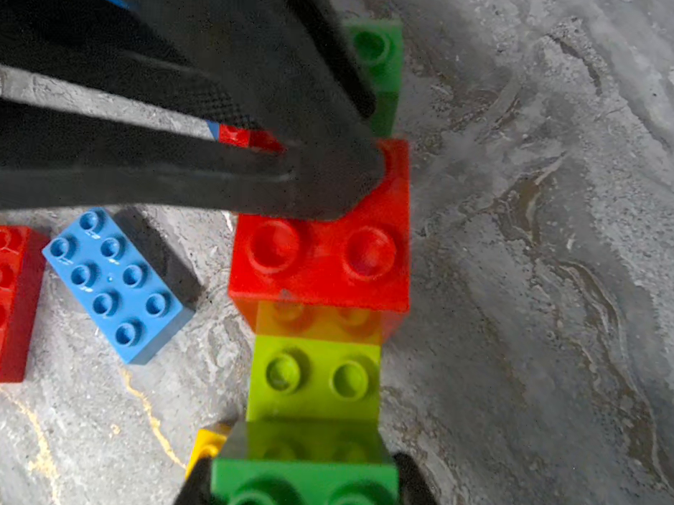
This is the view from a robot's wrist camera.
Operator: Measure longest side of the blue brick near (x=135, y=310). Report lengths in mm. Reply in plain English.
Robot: Around 66 mm long.
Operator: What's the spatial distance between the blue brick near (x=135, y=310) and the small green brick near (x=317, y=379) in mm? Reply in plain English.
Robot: Around 124 mm, point to point.
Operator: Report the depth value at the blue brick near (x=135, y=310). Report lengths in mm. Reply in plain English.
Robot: The depth is 205 mm.
